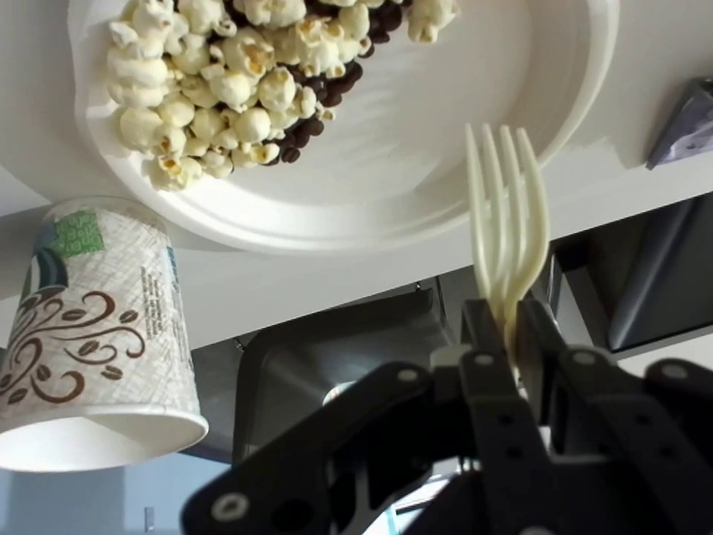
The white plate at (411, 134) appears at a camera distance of 27.9 centimetres.
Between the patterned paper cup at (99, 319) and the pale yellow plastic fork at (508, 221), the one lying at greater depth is the patterned paper cup.
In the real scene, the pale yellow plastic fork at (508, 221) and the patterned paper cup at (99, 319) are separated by 17.6 centimetres, point to point.
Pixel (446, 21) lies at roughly 21.6 centimetres from the camera.
